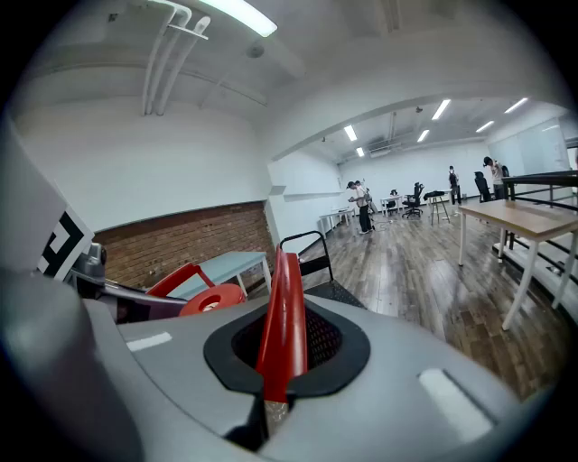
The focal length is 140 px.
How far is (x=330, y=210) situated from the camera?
16.650 feet

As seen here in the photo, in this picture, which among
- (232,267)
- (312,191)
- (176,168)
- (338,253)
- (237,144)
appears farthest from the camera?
(312,191)

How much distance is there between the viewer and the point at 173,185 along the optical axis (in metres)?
1.228

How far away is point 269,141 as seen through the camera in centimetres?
217.3

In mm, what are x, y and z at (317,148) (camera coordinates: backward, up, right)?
(-4472, 2899, 970)

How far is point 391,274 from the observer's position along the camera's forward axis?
147.6 centimetres

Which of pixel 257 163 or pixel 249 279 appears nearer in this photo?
pixel 249 279

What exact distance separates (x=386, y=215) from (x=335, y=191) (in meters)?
2.368

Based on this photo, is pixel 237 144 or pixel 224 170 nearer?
pixel 224 170

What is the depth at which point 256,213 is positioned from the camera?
7.690ft

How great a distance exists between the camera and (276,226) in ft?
7.965

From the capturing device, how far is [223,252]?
1.763 m

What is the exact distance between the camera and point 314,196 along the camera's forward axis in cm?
418.4

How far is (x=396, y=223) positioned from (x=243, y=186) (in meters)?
4.299

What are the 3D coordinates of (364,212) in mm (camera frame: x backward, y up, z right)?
(-3481, 433, 2041)

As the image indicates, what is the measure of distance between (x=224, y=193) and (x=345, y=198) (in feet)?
18.825

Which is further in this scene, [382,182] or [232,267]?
[382,182]

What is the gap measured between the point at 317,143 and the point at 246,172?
10.888 feet

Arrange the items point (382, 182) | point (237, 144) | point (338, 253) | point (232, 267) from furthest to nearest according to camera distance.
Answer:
point (382, 182)
point (338, 253)
point (237, 144)
point (232, 267)

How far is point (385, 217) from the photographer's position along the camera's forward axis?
466.8 centimetres

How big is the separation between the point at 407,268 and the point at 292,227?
229.4 cm

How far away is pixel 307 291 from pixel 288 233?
138.7cm

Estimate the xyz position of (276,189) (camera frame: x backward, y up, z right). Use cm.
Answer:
(-240.6, 71.2, -25.3)
